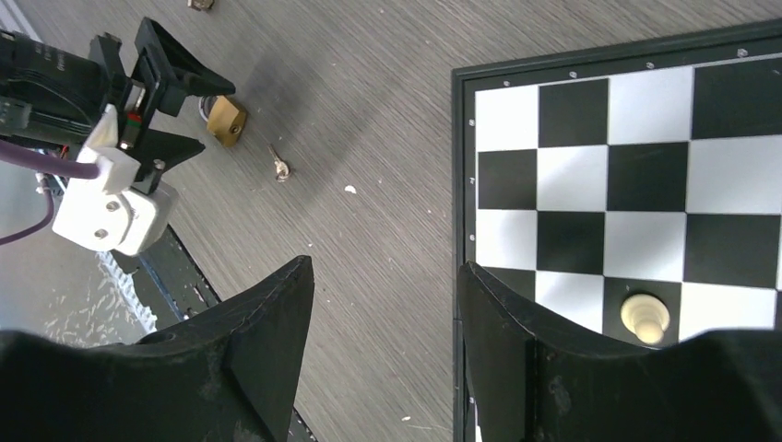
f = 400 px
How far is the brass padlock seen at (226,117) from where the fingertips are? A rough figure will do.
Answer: 0.27 meters.
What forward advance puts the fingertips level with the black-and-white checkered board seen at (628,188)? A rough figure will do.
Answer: 0.06 meters.
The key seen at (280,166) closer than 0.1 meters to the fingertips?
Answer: No.
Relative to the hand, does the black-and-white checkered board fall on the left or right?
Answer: Right.
